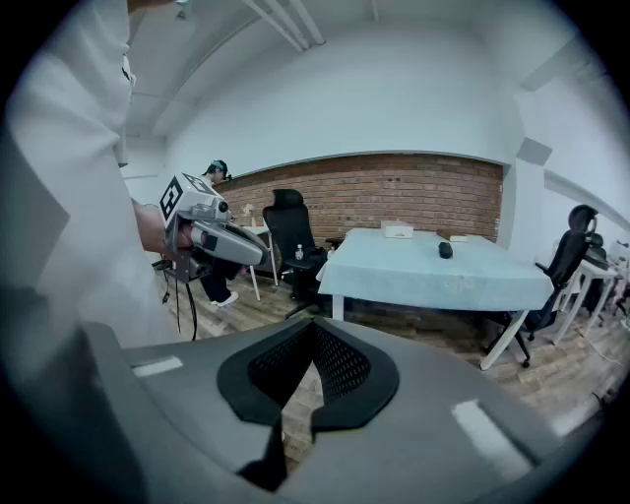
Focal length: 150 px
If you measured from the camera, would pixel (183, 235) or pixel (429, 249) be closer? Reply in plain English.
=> It looks like pixel (183, 235) is nearer.
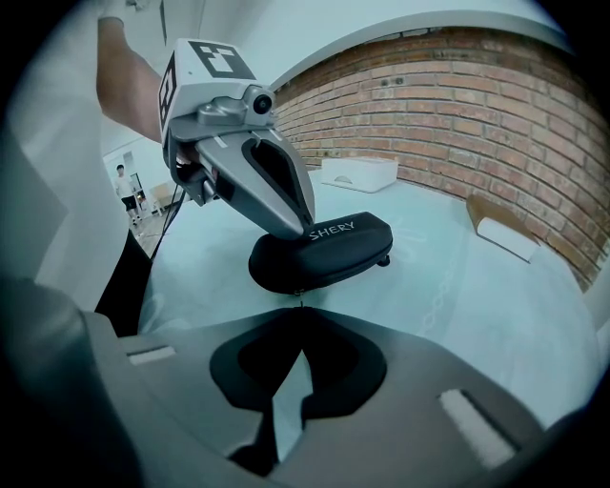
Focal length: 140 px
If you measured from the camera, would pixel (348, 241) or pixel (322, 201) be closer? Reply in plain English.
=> It looks like pixel (348, 241) is nearer.
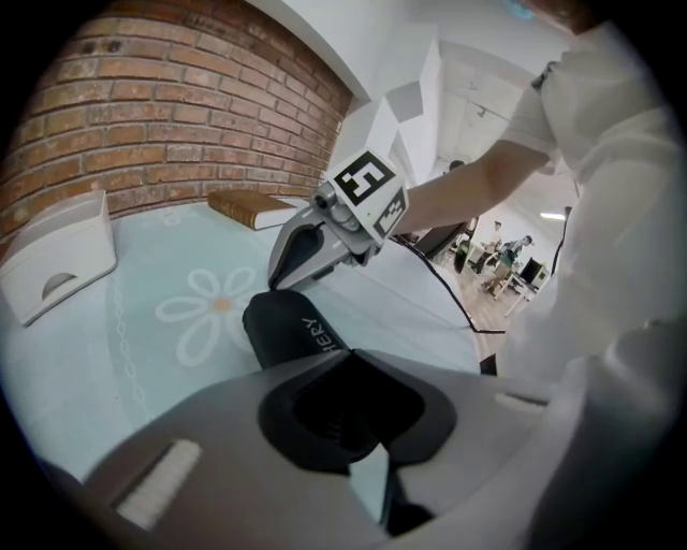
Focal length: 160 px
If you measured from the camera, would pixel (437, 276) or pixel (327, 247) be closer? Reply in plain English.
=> It looks like pixel (327, 247) is nearer.
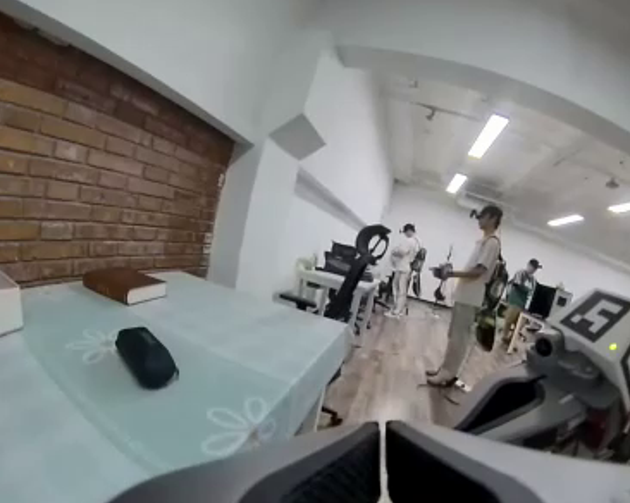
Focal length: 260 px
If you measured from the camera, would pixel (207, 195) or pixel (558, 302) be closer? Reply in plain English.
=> It looks like pixel (207, 195) is nearer.
